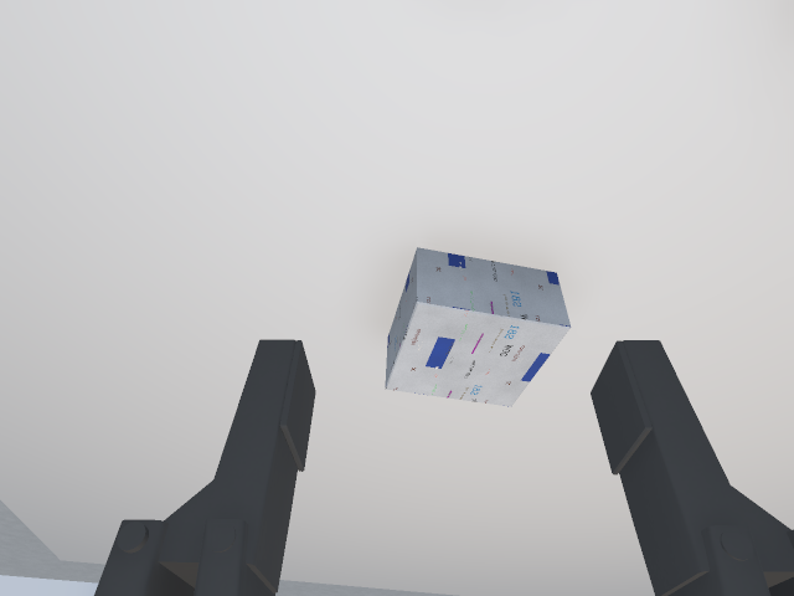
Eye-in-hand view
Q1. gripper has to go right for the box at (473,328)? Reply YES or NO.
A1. YES

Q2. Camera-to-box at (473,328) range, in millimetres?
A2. 267 millimeters

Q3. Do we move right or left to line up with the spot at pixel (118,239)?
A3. Left

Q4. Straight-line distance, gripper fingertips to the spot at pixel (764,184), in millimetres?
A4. 221 millimeters

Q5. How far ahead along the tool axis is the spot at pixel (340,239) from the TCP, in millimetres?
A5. 143 millimeters

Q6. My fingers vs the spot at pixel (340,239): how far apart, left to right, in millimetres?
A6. Left 48 millimeters

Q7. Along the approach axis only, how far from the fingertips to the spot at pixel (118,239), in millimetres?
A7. 144 millimeters

